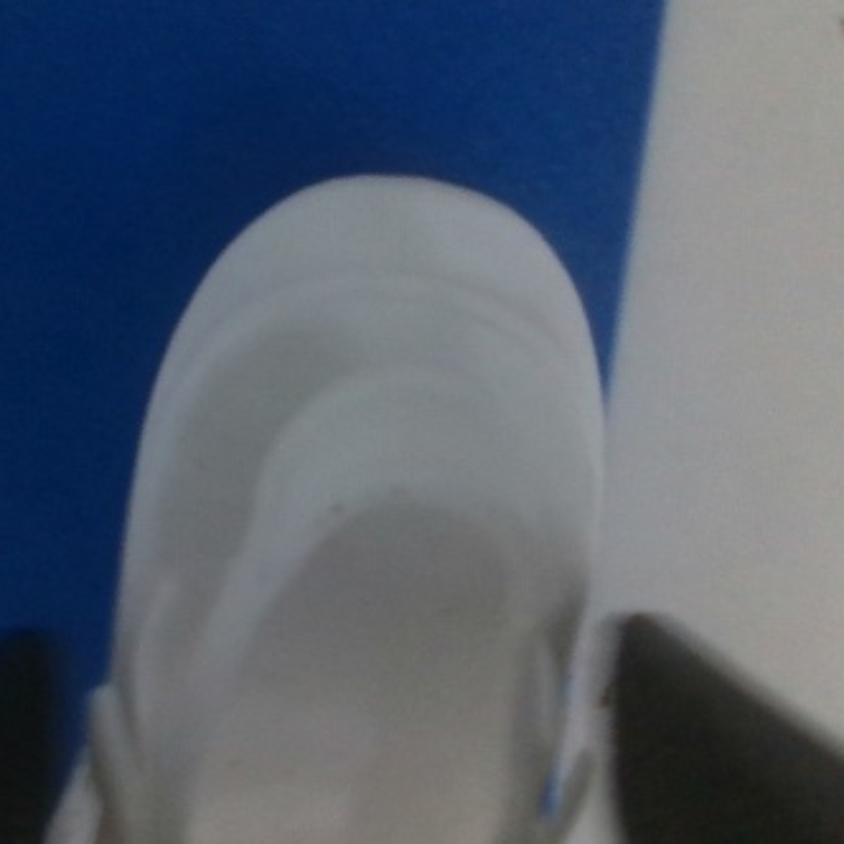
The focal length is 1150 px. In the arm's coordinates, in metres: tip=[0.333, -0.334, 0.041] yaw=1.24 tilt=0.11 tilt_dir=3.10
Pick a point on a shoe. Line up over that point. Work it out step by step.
Shoe: at (367, 448)
Going straight down, the gripper lands at: (341, 704)
Error right in the image ≈ 0.004 m
Error up in the image ≈ 0.027 m
Image right, in the arm's axes = (cos(yaw), sin(yaw)) = (cos(1.24), sin(1.24)) = (0.325, 0.946)
Image up, in the arm's axes = (-sin(yaw), cos(yaw)) = (-0.946, 0.325)
Move = error right · image right + error up · image up = 0.004 · (0.325, 0.946) + 0.027 · (-0.946, 0.325) = (-0.024, 0.013) m
Target = tip + move = (0.333, -0.334) + (-0.024, 0.013) = (0.309, -0.321) m
Distance to move = √((-0.024)² + 0.013²) = 0.027 m
Lined up before moving (within 0.02 m)? 0.027 ≥ 0.02, so no
